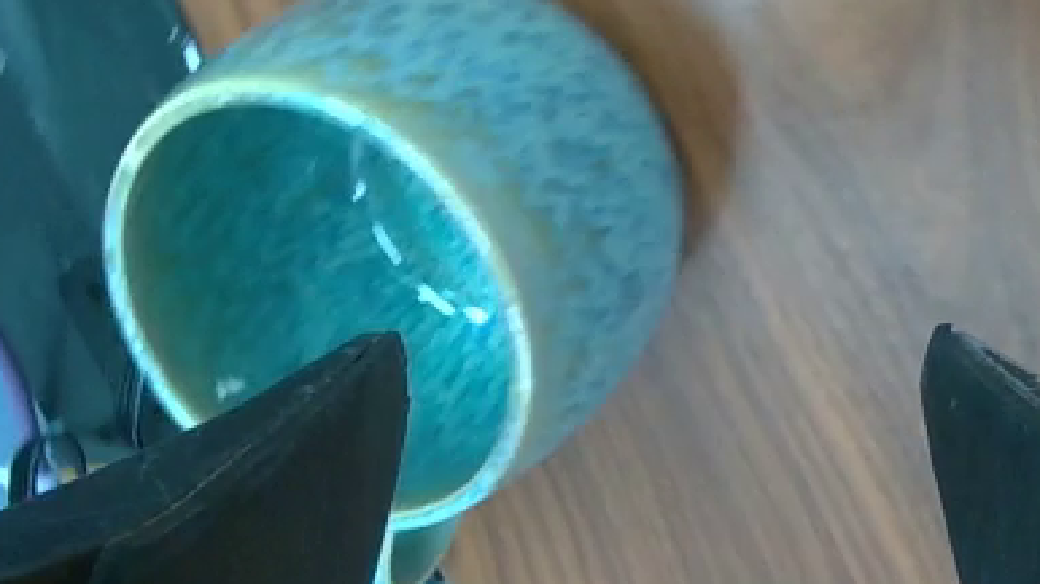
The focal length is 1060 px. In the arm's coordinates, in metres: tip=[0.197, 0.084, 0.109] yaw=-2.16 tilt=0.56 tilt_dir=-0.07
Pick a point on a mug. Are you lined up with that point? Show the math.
Mug: pixel (418, 157)
Where the gripper would land: (800, 136)
Error right in the picture ≈ -0.047 m
Error up in the picture ≈ 0.019 m
Picture right, in the arm's axes = (cos(yaw), sin(yaw)) = (cos(-2.16), sin(-2.16)) = (-0.556, -0.831)
Picture up, in the arm's axes = (-sin(yaw), cos(yaw)) = (0.831, -0.556)
Move = error right · picture right + error up · picture up = -0.047 · (-0.556, -0.831) + 0.019 · (0.831, -0.556) = (0.042, 0.028) m
Target = tip + move = (0.197, 0.084) + (0.042, 0.028) = (0.239, 0.112) m
Length of the move = √(0.042² + 0.028²) = 0.050 m
Lined up (within 0.02 m)? 0.050 ≥ 0.02, so no
